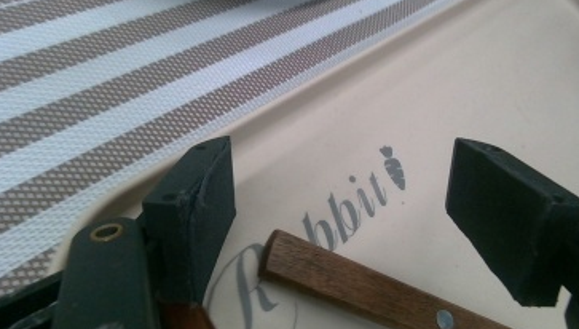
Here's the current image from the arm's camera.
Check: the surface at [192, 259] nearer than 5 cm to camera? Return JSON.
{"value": false}
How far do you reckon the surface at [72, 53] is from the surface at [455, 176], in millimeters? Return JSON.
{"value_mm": 142}
